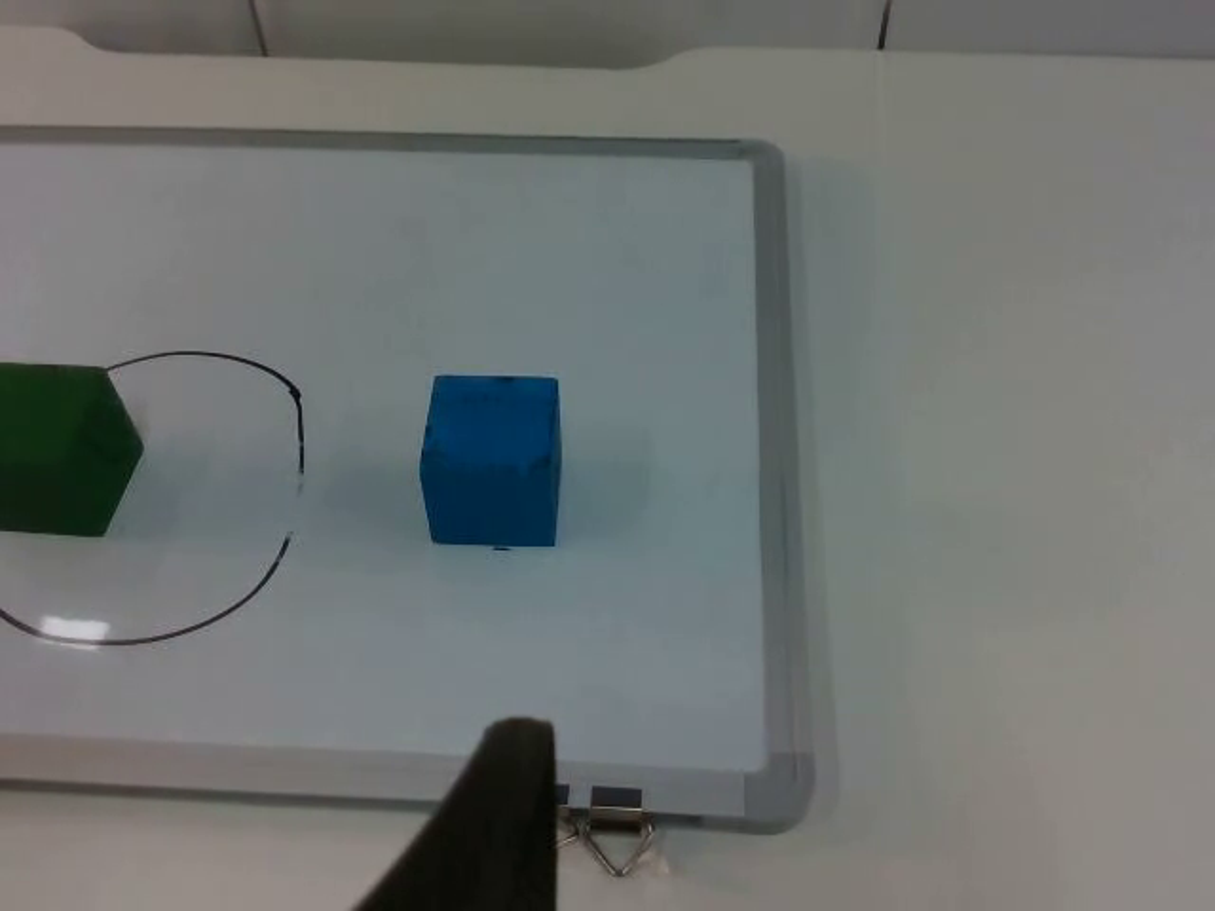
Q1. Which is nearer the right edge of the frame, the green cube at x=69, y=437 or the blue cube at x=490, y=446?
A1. the blue cube

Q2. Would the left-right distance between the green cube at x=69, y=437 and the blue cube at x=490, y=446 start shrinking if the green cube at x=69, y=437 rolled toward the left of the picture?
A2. no

